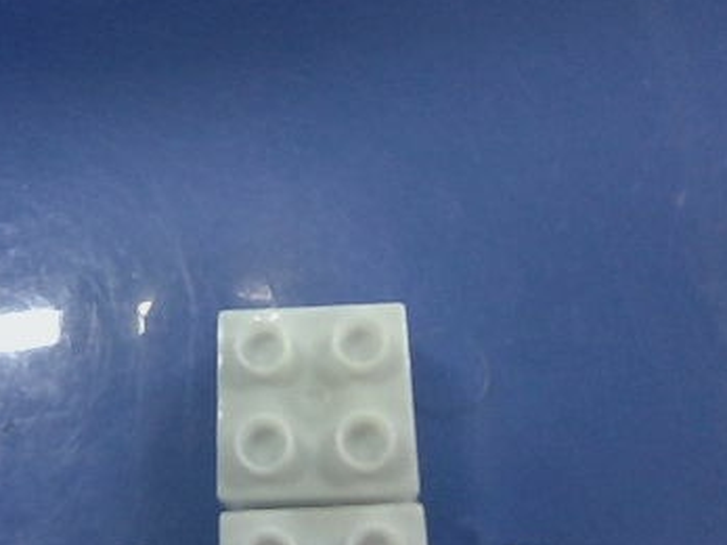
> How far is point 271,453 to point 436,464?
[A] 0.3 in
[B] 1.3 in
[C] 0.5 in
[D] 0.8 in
B
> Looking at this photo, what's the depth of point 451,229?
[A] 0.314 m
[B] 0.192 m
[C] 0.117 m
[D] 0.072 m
B
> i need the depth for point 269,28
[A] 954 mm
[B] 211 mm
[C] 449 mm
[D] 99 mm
B
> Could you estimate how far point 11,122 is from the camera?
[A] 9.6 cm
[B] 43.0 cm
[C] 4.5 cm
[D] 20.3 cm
D
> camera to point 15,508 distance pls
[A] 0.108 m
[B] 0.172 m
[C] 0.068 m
B
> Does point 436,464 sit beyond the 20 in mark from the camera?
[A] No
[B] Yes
A
